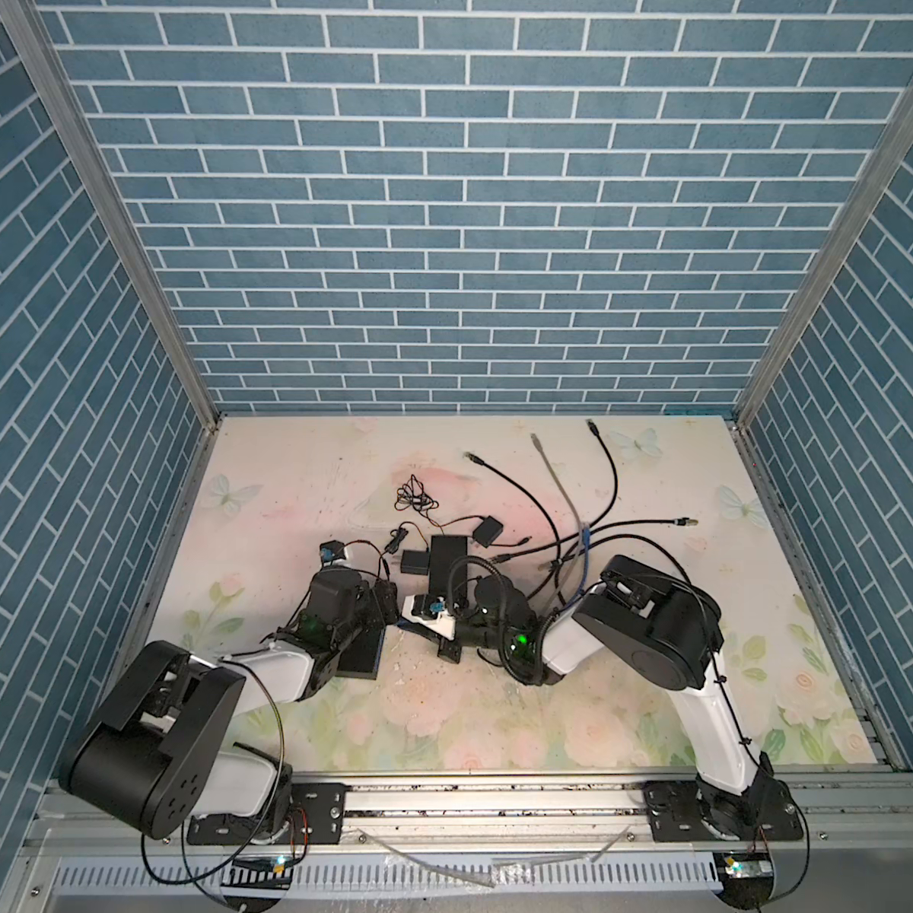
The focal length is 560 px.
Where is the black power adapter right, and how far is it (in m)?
(490, 528), 1.036 m
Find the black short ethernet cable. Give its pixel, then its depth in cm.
(472, 457), 115.9 cm
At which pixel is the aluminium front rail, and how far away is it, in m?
(339, 815), 0.746 m
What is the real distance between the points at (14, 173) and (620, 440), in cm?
109.3
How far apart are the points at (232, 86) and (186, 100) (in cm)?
7.3
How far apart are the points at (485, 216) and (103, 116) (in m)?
0.584
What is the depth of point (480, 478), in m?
1.134
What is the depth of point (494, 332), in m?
1.110
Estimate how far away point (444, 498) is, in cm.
110.0
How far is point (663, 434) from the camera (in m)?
1.236
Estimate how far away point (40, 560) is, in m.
0.763
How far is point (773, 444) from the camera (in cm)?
118.5
